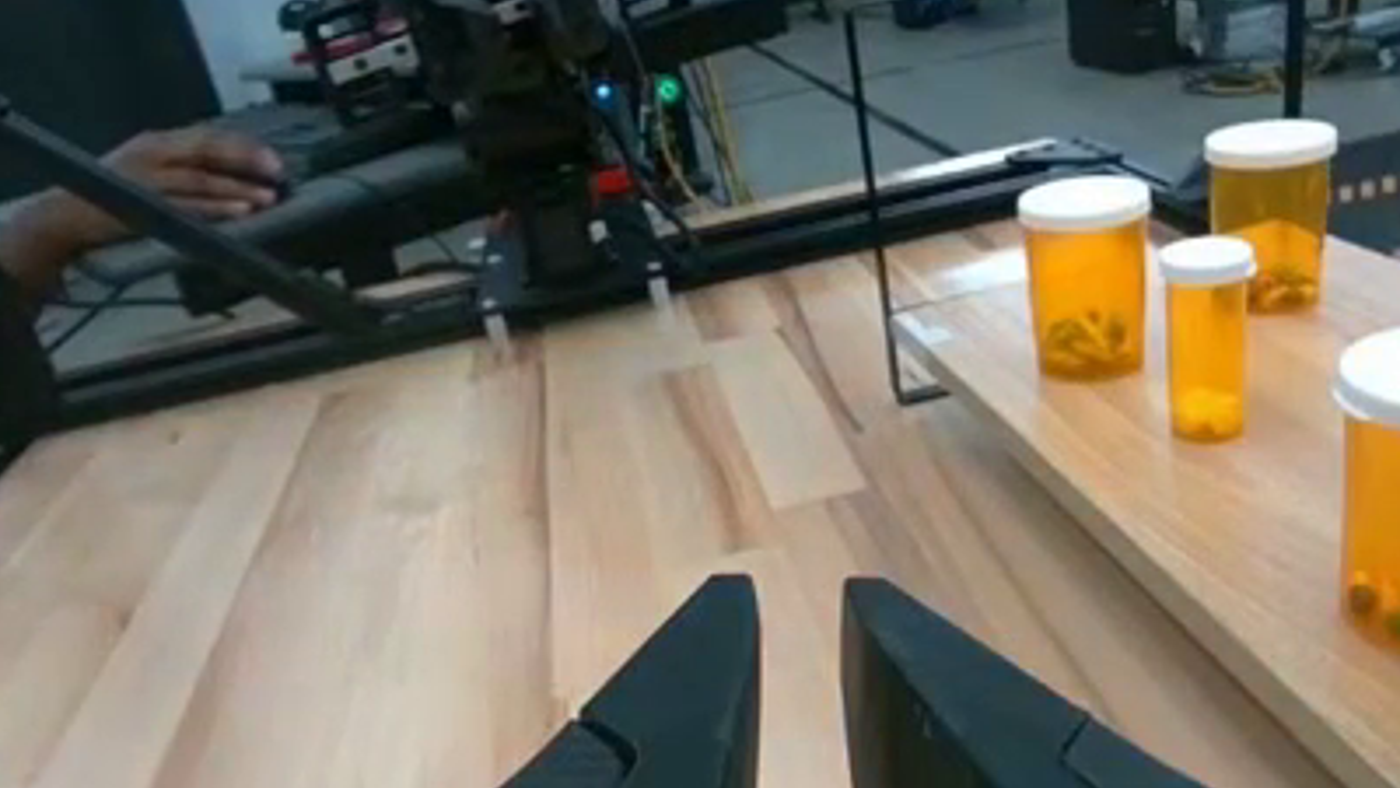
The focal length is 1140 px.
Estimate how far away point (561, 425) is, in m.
0.588
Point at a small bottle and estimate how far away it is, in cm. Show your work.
Position in the image: (1212, 260)
Edges: (1207, 239), (1207, 439)
Size in pixels = 439 - 239 = 200 px
Actual size ~ 6.3 cm
Depth = focal length * actual size / size in pixels = 1140 * 6.3 / 200 = 35.9 cm
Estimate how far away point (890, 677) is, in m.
0.085
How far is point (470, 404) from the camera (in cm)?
63.9
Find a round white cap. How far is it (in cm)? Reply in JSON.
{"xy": [1282, 141], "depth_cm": 42.1}
